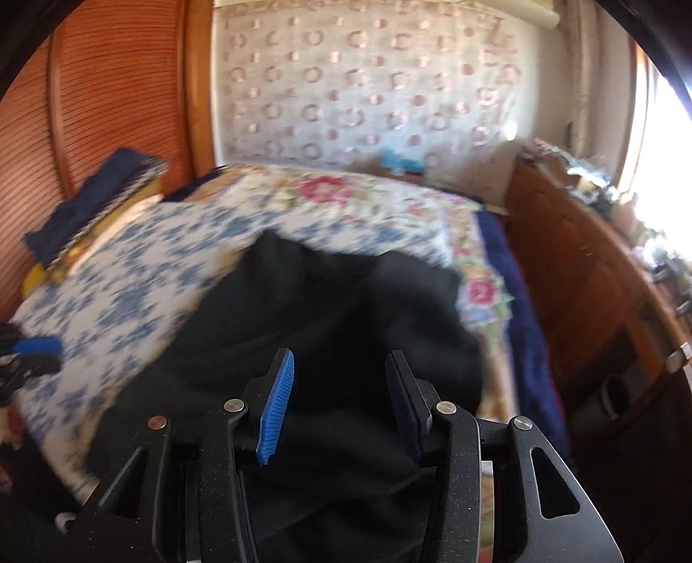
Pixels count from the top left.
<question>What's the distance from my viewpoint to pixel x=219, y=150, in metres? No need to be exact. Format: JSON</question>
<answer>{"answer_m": 2.03}</answer>
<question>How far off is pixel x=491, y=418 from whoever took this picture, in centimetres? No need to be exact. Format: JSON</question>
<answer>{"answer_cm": 42}</answer>
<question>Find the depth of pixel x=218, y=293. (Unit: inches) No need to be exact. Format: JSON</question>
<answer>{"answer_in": 11}</answer>
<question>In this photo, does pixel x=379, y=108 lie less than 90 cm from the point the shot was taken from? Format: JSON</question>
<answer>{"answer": false}</answer>
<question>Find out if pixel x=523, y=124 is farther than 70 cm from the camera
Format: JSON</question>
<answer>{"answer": true}</answer>
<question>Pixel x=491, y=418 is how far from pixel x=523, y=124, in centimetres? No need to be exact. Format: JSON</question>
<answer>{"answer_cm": 208}</answer>
